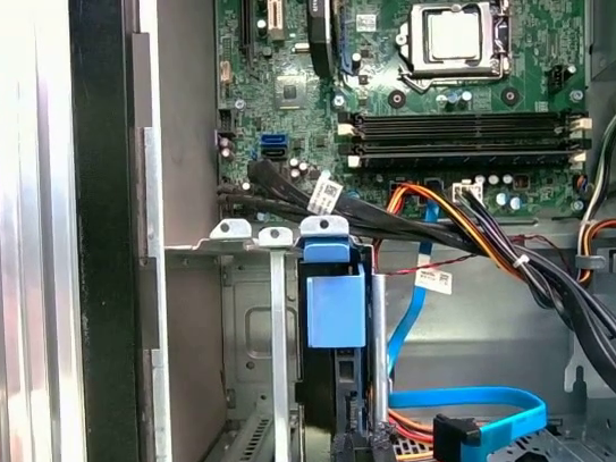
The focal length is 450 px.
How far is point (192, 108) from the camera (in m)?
0.25
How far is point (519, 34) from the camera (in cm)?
29.4
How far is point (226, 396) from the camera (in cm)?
31.2
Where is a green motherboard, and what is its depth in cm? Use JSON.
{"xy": [270, 87], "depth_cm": 30.0}
